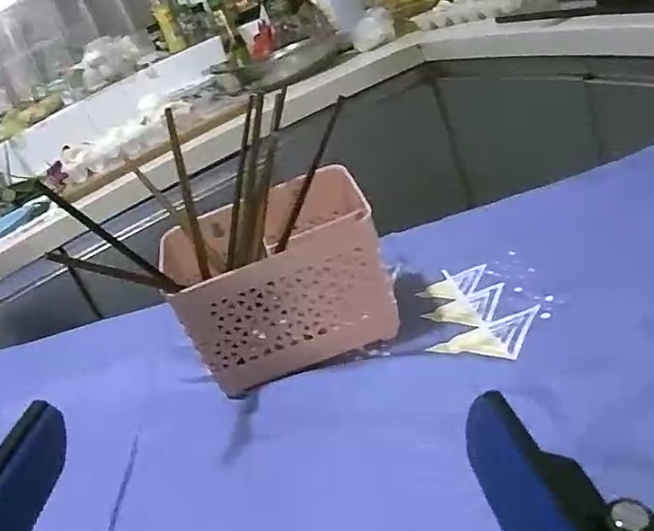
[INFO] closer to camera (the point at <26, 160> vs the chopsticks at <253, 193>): chopsticks at <253, 193>
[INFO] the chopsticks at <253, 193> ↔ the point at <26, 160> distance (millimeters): 1028
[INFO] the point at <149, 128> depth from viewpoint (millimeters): 936
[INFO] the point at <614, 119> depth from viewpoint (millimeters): 696
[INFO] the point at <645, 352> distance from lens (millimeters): 315
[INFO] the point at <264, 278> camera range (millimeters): 389
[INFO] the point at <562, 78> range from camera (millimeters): 745
